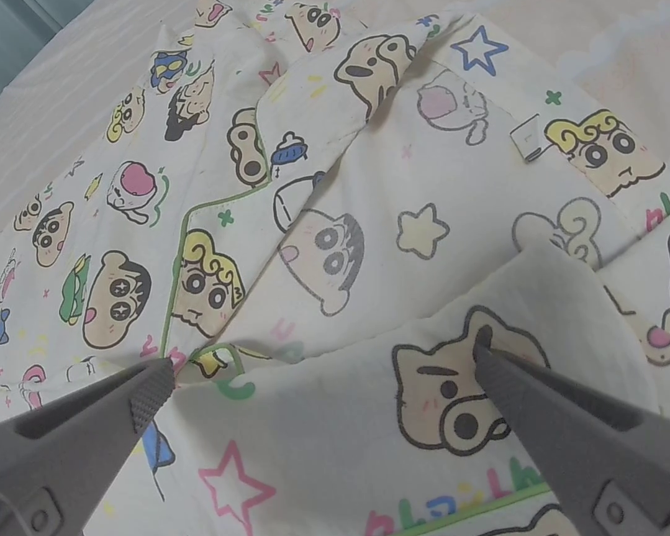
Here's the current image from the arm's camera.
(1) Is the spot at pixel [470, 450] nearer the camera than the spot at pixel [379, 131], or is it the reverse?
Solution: Going with the spot at pixel [470, 450].
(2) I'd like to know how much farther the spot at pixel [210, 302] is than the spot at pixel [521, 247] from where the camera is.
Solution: The gap is 32 mm.
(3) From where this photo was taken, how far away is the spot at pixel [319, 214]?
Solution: The camera is 143 mm from the spot at pixel [319, 214].
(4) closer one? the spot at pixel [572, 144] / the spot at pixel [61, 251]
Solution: the spot at pixel [572, 144]
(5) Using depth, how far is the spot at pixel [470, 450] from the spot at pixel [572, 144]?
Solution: Close to 120 mm.
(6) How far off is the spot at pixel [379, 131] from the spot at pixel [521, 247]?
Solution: Best guess: 79 mm.
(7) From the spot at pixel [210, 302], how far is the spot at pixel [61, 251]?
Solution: I get 171 mm.
